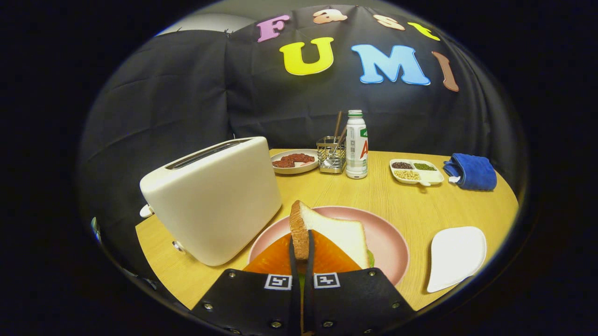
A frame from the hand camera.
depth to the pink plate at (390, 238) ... 19cm
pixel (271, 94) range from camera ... 76cm
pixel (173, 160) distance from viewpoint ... 61cm
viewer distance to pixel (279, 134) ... 85cm
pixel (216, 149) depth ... 24cm
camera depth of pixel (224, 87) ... 83cm
